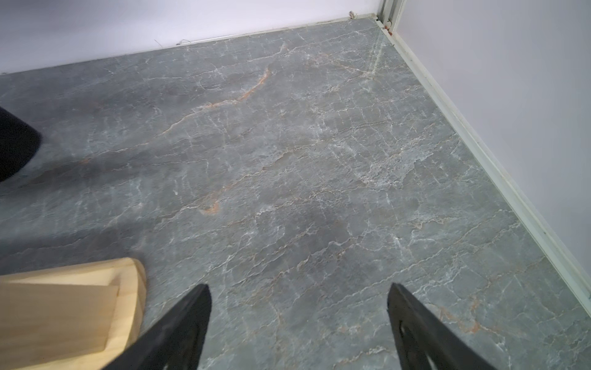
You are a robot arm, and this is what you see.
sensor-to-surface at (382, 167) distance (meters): 0.243
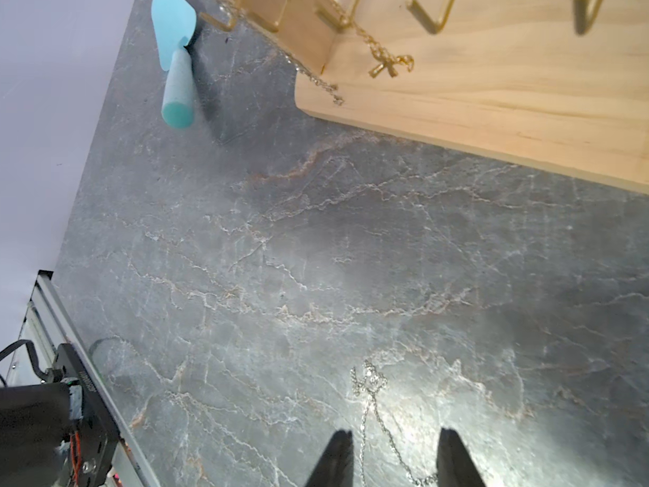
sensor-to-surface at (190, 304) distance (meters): 0.334
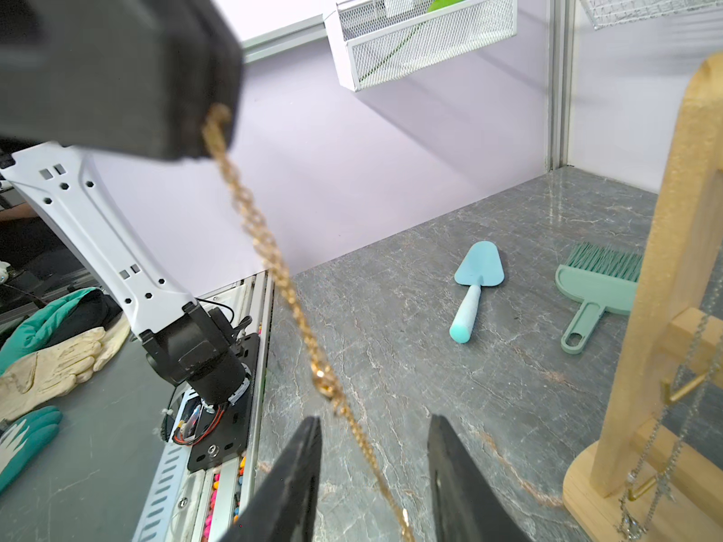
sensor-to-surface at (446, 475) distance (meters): 0.078
